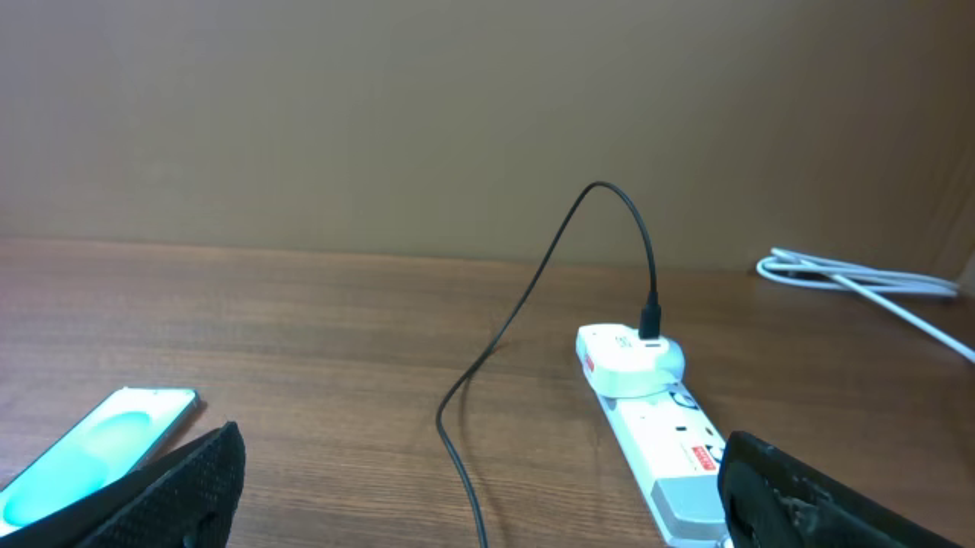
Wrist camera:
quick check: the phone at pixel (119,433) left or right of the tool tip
left
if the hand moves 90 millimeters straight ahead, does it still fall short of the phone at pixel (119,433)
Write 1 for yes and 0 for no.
1
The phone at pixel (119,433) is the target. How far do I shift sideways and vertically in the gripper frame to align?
257 millimeters to the left and 174 millimeters down
